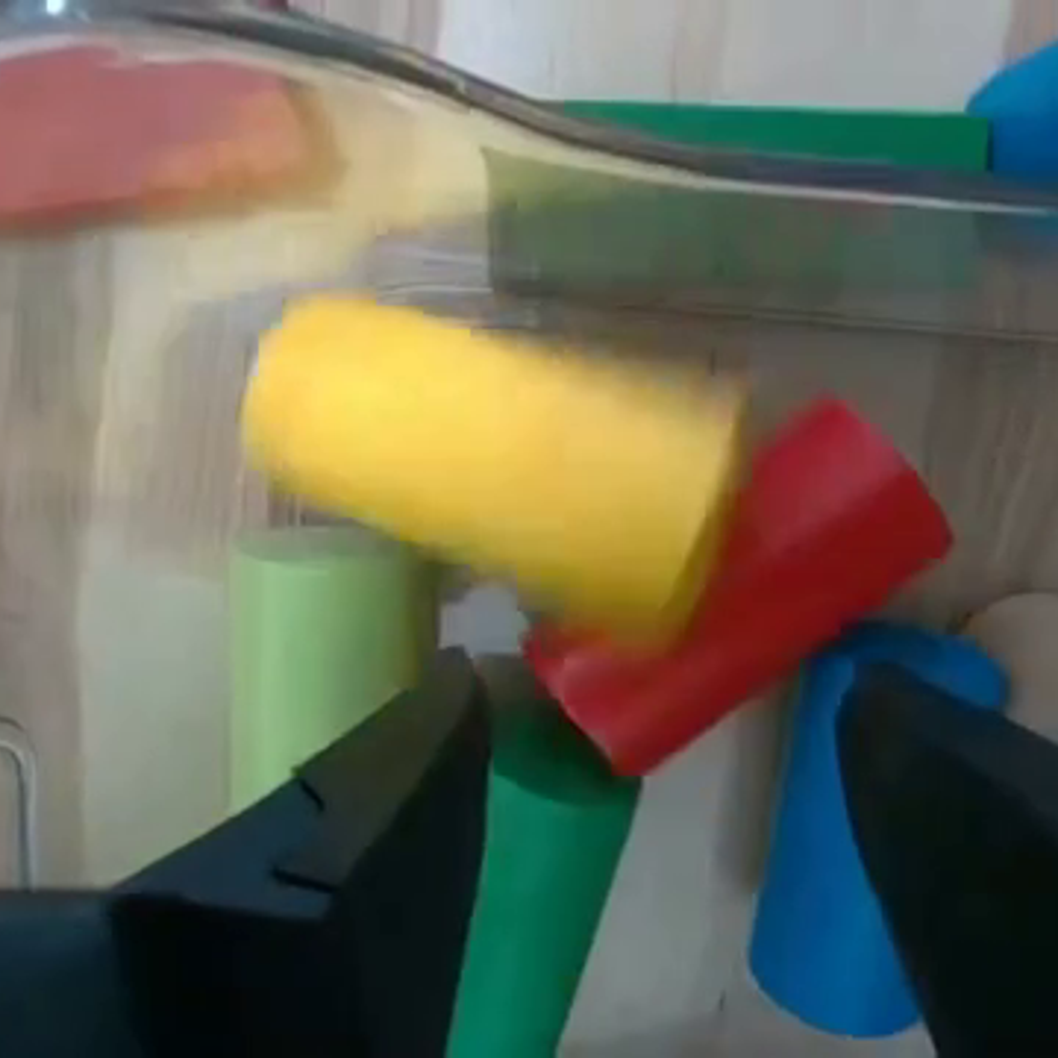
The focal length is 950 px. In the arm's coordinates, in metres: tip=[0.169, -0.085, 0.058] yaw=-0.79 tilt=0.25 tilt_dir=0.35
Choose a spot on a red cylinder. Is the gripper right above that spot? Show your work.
Red cylinder: at (756, 580)
Where the gripper would land: (636, 665)
Offset right in the picture: about 0.016 m
Offset up in the picture: about 0.011 m
Picture right, in the arm's axes = (cos(yaw), sin(yaw)) = (cos(-0.79), sin(-0.79)) = (0.704, -0.710)
Picture up, in the arm's axes = (-sin(yaw), cos(yaw)) = (0.710, 0.704)
Move = offset right * picture right + offset up * picture up = 0.016 * (0.704, -0.710) + 0.011 * (0.710, 0.704) = (0.019, -0.004) m
New position = tip + move = (0.169, -0.085) + (0.019, -0.004) = (0.188, -0.089) m
Length of the move = sqrt(0.019^2 + (-0.004)^2) = 0.019 m
Lined up (within 0.02 m)? 0.019 < 0.02, so yes
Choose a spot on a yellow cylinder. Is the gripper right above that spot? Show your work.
Yellow cylinder: at (492, 462)
Where the gripper would land: (636, 665)
Offset right in the picture: about -0.019 m
Offset up in the picture: about 0.027 m
Picture right, in the arm's axes = (cos(yaw), sin(yaw)) = (cos(-0.79), sin(-0.79)) = (0.704, -0.710)
Picture up, in the arm's axes = (-sin(yaw), cos(yaw)) = (0.710, 0.704)
Move = offset right * picture right + offset up * picture up = -0.019 * (0.704, -0.710) + 0.027 * (0.710, 0.704) = (0.006, 0.032) m
New position = tip + move = (0.169, -0.085) + (0.006, 0.032) = (0.175, -0.053) m
Length of the move = sqrt(0.006^2 + 0.032^2) = 0.033 m
Lined up (within 0.02 m)? 0.033 >= 0.02, so no
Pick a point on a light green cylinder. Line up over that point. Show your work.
Light green cylinder: at (324, 648)
Where the gripper would land: (636, 665)
Offset right in the picture: about -0.042 m
Offset up in the picture: about 0.002 m
Picture right, in the arm's axes = (cos(yaw), sin(yaw)) = (cos(-0.79), sin(-0.79)) = (0.704, -0.710)
Picture up, in the arm's axes = (-sin(yaw), cos(yaw)) = (0.710, 0.704)
Move = offset right * picture right + offset up * picture up = -0.042 * (0.704, -0.710) + 0.002 * (0.710, 0.704) = (-0.028, 0.031) m
New position = tip + move = (0.169, -0.085) + (-0.028, 0.031) = (0.141, -0.054) m
Length of the move = sqrt((-0.028)^2 + 0.031^2) = 0.042 m
Lined up to begin with (within 0.02 m)? 0.042 >= 0.02, so no
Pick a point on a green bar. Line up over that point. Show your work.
Green bar: at (800, 133)
Where the gripper would land: (636, 665)
Offset right in the picture: about 0.027 m
Offset up in the picture: about 0.074 m
Picture right, in the arm's axes = (cos(yaw), sin(yaw)) = (cos(-0.79), sin(-0.79)) = (0.704, -0.710)
Picture up, in the arm's axes = (-sin(yaw), cos(yaw)) = (0.710, 0.704)
Move = offset right * picture right + offset up * picture up = 0.027 * (0.704, -0.710) + 0.074 * (0.710, 0.704) = (0.072, 0.033) m
New position = tip + move = (0.169, -0.085) + (0.072, 0.033) = (0.241, -0.052) m
Length of the move = sqrt(0.072^2 + 0.033^2) = 0.079 m
Lined up to begin with (within 0.02 m)? 0.079 >= 0.02, so no
